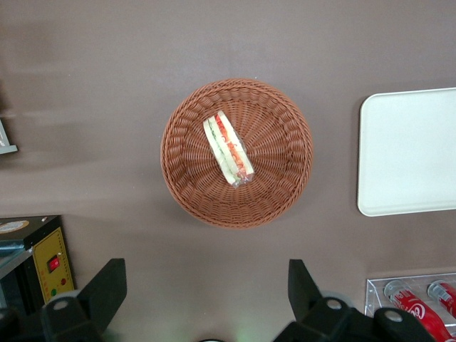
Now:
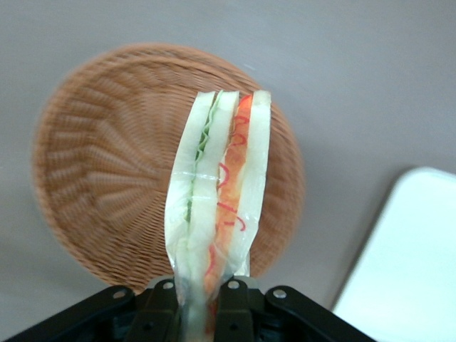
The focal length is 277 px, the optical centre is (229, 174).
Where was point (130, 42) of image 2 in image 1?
[189, 89]
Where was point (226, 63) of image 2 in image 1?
[248, 79]
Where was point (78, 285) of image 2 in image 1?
[197, 246]
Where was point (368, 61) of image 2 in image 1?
[317, 51]
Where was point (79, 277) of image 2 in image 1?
[197, 240]
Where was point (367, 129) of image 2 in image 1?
[332, 86]
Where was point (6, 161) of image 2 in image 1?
[137, 182]
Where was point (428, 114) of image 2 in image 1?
[361, 65]
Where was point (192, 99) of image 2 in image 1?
[233, 105]
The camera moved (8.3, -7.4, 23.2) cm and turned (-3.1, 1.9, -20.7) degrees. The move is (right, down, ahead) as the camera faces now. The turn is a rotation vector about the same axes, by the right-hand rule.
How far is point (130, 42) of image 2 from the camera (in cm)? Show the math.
In image 1: (189, 89)
Lens distortion: small
With the camera's turn undone = (189, 89) rotated by (3.1, -1.9, 20.7) degrees = (215, 62)
Shift in x = 215 - 130 = 85 px
Pixels from centre = 215 - 229 = -14 px
Depth = (focal length · move right - pixels from centre · move ahead) / shift = (277 · 8.3 - (-14) · 23.2) / 85 = (2299.1 - (-324.8)) / 85 = 2623.9 / 85 = 30.9 cm
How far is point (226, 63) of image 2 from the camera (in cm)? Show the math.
In image 1: (248, 79)
Lens distortion: small
With the camera's turn undone = (248, 79) rotated by (3.1, -1.9, 20.7) degrees = (275, 74)
Shift in x = 275 - 226 = 49 px
Pixels from centre = 275 - 229 = 46 px
Depth = (focal length · move right - pixels from centre · move ahead) / shift = (277 · 8.3 - 46 · 23.2) / 49 = (2299.1 - 1067.2) / 49 = 1231.9 / 49 = 25.1 cm
